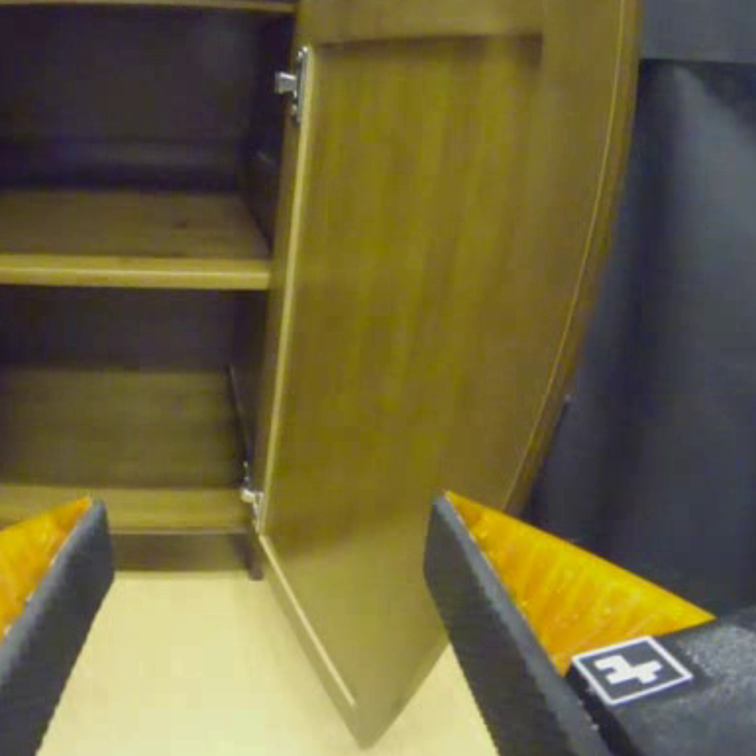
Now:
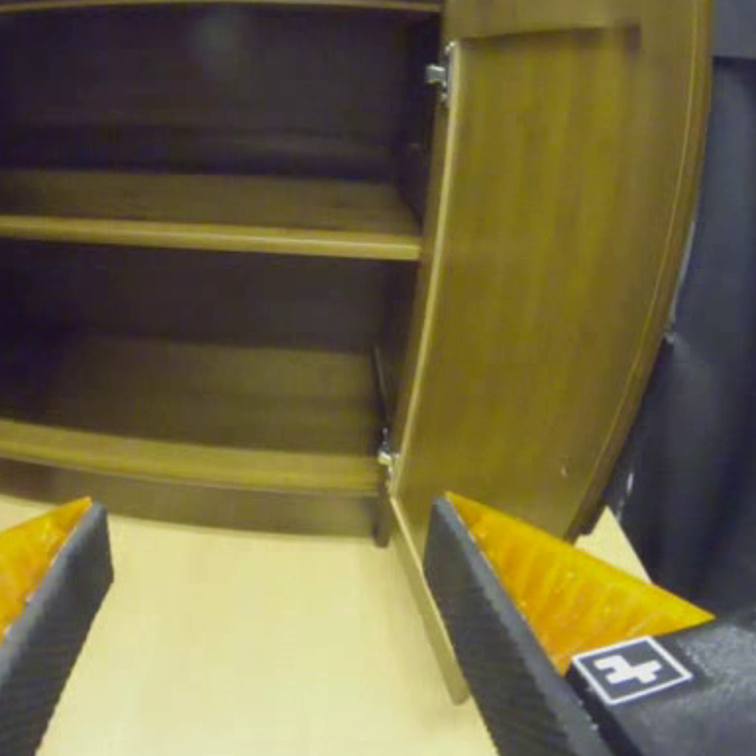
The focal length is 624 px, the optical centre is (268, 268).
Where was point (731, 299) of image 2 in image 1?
[596, 299]
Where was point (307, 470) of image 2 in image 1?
[165, 508]
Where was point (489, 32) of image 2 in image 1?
[351, 34]
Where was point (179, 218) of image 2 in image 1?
[2, 250]
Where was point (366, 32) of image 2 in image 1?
[207, 35]
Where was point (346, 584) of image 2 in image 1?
[224, 621]
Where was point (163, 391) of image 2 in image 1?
[6, 427]
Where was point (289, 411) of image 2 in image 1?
[139, 443]
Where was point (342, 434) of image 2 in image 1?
[201, 468]
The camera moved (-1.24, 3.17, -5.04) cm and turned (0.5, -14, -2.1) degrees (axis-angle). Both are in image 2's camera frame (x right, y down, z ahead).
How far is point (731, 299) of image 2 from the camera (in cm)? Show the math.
Match in image 1: (596, 299)
Lens distortion: too large to triangulate
Depth ≈ 83.8 cm
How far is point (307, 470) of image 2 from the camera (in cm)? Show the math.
Match in image 1: (165, 508)
Lens distortion: too large to triangulate
Depth ≈ 61.2 cm
